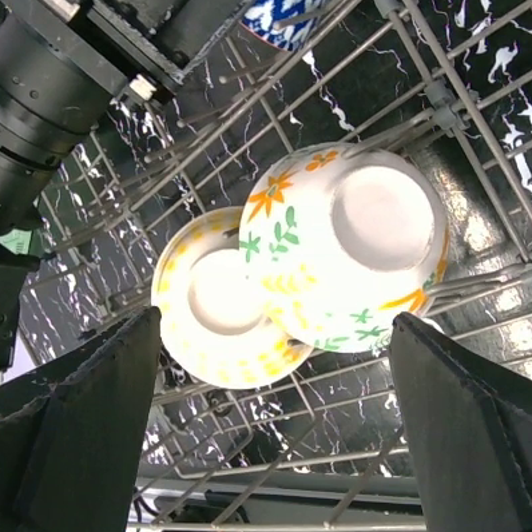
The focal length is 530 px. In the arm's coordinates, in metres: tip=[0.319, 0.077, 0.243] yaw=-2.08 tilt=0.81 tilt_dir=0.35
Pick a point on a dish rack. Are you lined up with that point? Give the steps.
Dish rack: pixel (288, 432)
Spot straight below the gripper: (437, 218)
Offset right in the picture ≈ -0.176 m
Offset up in the picture ≈ -0.293 m
Picture right, in the arm's axes = (cos(yaw), sin(yaw)) = (cos(-2.08), sin(-2.08)) = (-0.487, -0.873)
Picture up, in the arm's axes = (-sin(yaw), cos(yaw)) = (0.873, -0.487)
Move = offset right * picture right + offset up * picture up = -0.176 * (-0.487, -0.873) + (-0.293) * (0.873, -0.487) = (-0.170, 0.296) m
New position = tip + move = (0.319, 0.077) + (-0.170, 0.296) = (0.149, 0.373) m
Length of the move = sqrt((-0.170)^2 + 0.296^2) = 0.341 m
Lined up (within 0.02 m)? 0.341 >= 0.02, so no
